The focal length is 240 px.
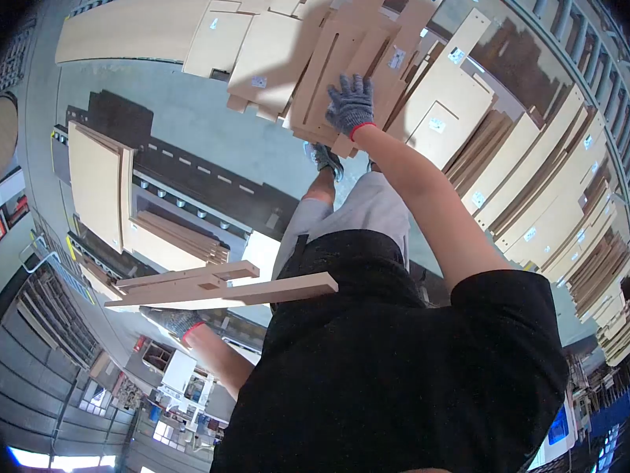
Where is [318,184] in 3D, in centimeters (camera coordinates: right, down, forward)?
(1.7, -23.6, 109.5)

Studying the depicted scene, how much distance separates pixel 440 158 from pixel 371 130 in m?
0.48

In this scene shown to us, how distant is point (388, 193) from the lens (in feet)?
1.95

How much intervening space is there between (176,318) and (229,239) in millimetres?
974

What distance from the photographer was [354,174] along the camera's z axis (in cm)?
142.8

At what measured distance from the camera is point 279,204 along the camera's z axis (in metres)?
1.53

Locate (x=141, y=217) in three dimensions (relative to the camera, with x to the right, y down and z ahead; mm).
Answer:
(-1137, -135, 1290)

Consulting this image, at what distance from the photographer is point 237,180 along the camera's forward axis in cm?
148.2

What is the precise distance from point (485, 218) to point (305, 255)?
669 millimetres

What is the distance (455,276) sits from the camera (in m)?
0.24

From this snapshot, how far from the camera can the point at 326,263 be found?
452mm

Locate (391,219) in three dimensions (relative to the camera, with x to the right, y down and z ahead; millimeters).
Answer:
(173, -39, 533)

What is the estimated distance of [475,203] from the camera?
2.312ft

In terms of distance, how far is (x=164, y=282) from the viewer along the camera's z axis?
432 millimetres

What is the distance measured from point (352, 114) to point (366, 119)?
0.115ft

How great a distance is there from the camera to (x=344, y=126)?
531mm
